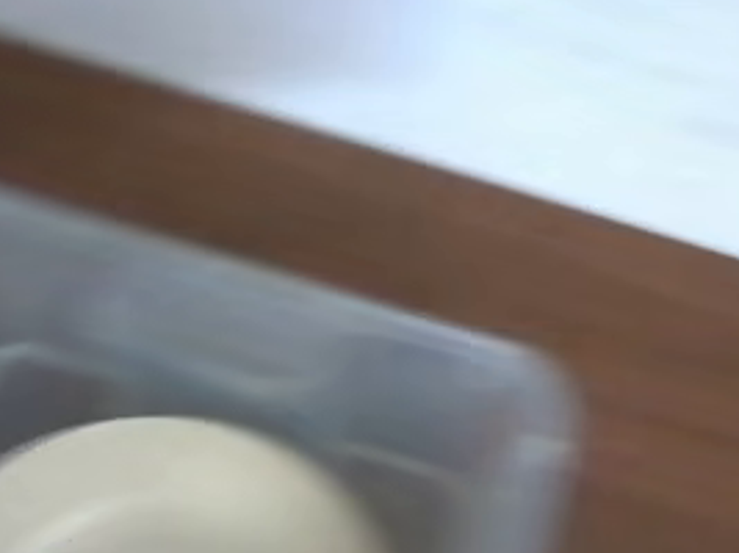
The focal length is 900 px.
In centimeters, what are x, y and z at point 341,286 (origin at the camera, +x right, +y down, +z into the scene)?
(-1.3, 0.5, 47.9)

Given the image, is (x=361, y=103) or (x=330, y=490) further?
(x=361, y=103)

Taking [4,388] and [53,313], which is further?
[4,388]

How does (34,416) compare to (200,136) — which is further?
(200,136)

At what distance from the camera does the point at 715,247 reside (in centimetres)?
49.5

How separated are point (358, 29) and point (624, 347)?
21.3 centimetres

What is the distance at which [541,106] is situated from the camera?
443 millimetres

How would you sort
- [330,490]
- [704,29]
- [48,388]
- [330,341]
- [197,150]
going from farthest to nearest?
[197,150]
[48,388]
[330,490]
[704,29]
[330,341]

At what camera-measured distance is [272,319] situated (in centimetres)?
32.9

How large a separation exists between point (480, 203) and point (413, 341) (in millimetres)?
207

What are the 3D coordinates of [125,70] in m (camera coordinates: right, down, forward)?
(-0.139, -0.119, 0.536)

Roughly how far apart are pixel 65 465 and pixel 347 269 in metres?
0.17

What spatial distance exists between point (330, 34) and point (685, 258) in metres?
0.23

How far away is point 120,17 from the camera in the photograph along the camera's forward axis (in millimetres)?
495

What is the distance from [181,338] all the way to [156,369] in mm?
43

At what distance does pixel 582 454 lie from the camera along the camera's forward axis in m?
0.44

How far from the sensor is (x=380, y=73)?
465mm

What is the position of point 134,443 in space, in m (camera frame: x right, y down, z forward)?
(-0.098, 0.071, 0.390)

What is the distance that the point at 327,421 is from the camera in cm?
40.5

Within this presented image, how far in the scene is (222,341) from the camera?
35.5 centimetres

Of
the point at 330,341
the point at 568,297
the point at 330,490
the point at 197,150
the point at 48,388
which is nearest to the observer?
the point at 330,341

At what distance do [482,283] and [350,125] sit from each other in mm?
118

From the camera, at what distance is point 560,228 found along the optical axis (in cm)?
49.9
